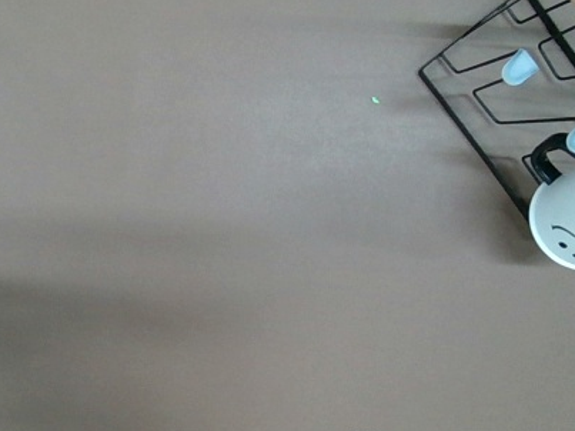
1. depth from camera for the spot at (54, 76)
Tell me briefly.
57.0 centimetres or so.
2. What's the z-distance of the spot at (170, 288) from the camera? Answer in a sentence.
The depth is 59.6 centimetres.
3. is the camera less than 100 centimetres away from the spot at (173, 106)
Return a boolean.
true
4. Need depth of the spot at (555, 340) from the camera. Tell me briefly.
Close to 62.5 centimetres.
